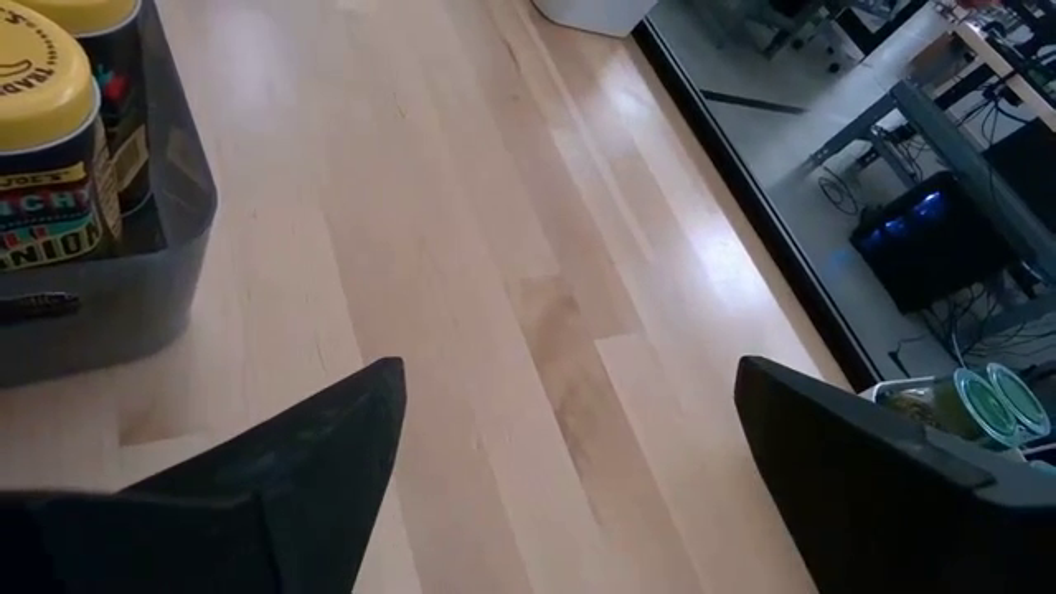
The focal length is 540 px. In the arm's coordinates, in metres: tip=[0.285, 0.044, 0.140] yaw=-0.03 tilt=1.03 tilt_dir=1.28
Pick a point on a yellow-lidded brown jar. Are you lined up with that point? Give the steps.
Yellow-lidded brown jar: pixel (60, 208)
Spot straight below the gripper: (404, 531)
Gap right in the picture ≈ -0.128 m
Gap up in the picture ≈ 0.058 m
Picture right, in the arm's axes = (cos(yaw), sin(yaw)) = (cos(-0.03), sin(-0.03)) = (1.000, -0.030)
Picture up, in the arm's axes = (-sin(yaw), cos(yaw)) = (0.030, 1.000)
Move = gap right × picture right + gap up × picture up = -0.128 × (1.000, -0.030) + 0.058 × (0.030, 1.000) = (-0.126, 0.062) m
New position = tip + move = (0.285, 0.044) + (-0.126, 0.062) = (0.159, 0.106) m
Distance to move = √((-0.126)² + 0.062²) = 0.140 m
Lined up (within 0.02 m)? 0.140 ≥ 0.02, so no
